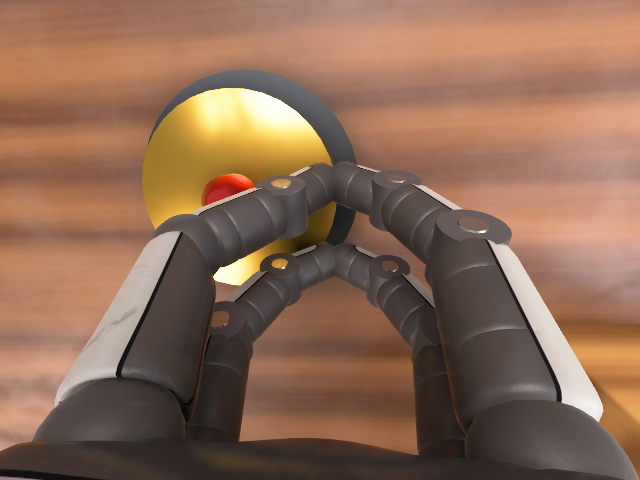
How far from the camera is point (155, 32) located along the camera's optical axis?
6.17 inches

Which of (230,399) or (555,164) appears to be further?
(555,164)

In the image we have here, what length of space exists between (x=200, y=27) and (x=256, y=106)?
6.3 centimetres

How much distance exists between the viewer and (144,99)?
0.544 ft

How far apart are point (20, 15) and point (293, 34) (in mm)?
136

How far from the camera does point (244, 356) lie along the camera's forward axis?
97mm

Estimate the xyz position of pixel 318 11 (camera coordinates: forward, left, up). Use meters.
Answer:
(0.150, 0.001, 0.107)

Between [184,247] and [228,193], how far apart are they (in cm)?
5.2

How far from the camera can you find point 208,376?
3.36 inches

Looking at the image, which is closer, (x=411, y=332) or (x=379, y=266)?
(x=411, y=332)

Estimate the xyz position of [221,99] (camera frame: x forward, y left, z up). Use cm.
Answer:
(13.1, 4.0, 5.8)

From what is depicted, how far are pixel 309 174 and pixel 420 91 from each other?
87mm

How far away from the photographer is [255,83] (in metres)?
0.148

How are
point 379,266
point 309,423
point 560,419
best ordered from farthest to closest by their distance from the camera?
1. point 309,423
2. point 379,266
3. point 560,419

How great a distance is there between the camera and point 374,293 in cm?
12.7

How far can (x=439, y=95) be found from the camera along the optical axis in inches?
6.19

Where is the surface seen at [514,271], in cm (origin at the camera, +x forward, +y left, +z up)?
(6.4, -3.9, -0.6)

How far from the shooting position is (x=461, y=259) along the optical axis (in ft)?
0.225

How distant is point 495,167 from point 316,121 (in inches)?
3.75

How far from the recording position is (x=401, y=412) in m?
0.213

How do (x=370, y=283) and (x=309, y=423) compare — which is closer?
(x=370, y=283)

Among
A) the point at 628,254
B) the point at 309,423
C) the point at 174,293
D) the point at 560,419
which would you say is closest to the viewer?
the point at 560,419

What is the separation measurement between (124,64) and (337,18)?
10.9 cm
